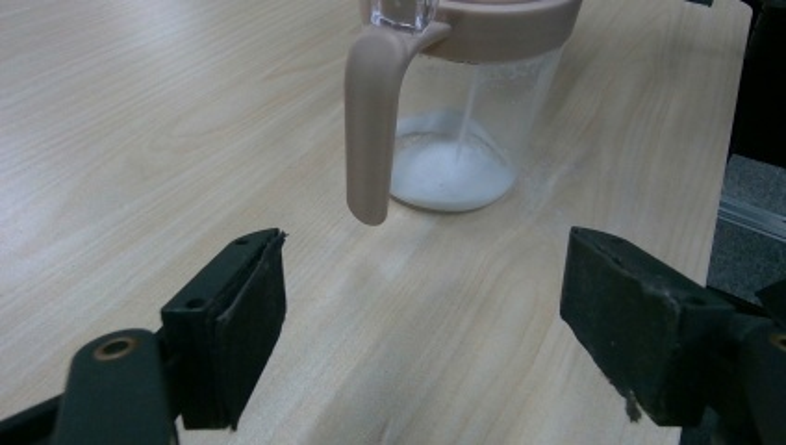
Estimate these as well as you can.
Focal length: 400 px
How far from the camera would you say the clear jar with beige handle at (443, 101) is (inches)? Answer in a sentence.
From where the picture was taken, the clear jar with beige handle at (443, 101) is about 6 inches away.
